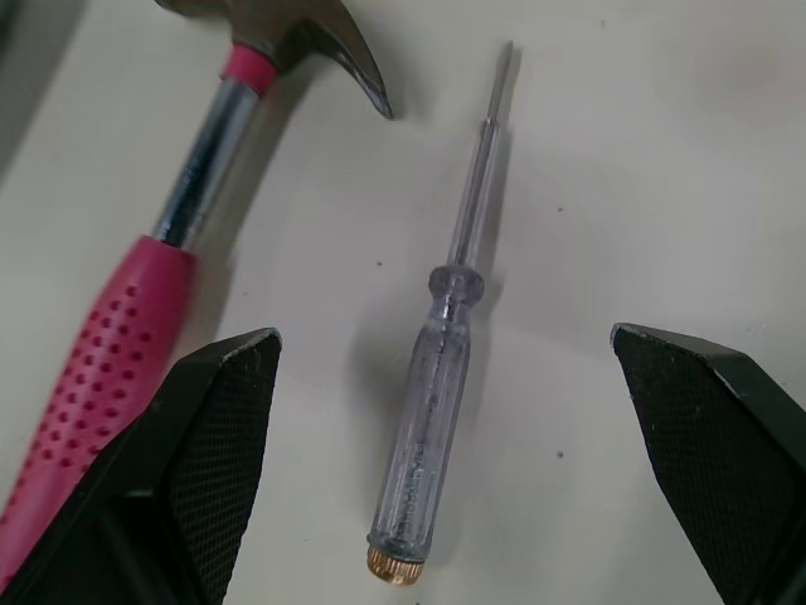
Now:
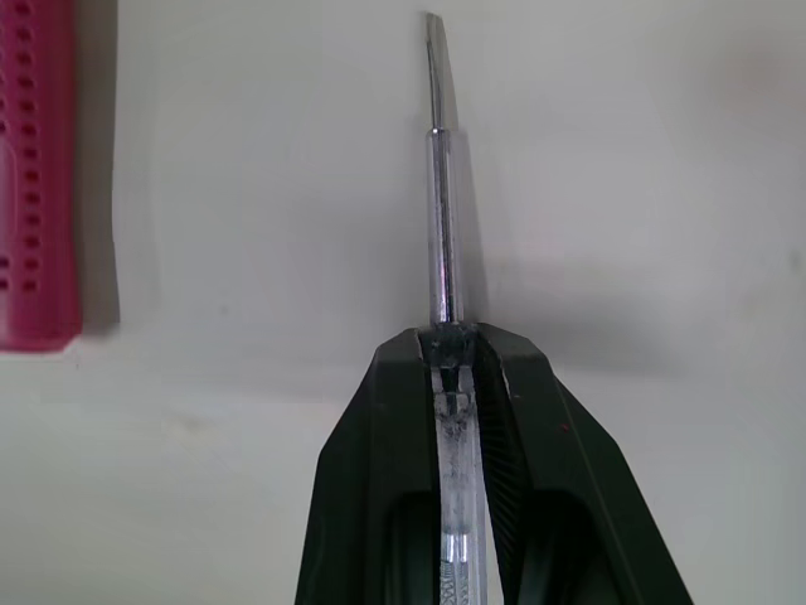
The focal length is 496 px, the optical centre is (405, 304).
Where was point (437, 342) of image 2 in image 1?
moved
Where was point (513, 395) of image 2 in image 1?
on the gripper
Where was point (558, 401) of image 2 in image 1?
on the gripper
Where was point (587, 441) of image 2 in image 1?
on the gripper
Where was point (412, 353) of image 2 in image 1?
on the gripper
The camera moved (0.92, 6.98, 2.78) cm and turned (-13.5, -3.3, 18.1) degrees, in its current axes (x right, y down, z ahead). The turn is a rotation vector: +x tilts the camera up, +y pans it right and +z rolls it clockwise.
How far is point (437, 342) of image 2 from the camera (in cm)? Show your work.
In image 1: it moved, so can't triangulate
Estimated depth ≈ 9.4 cm
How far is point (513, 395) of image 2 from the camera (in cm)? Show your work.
In image 1: it moves with the camera, so can't triangulate
Estimated depth ≈ 6.9 cm
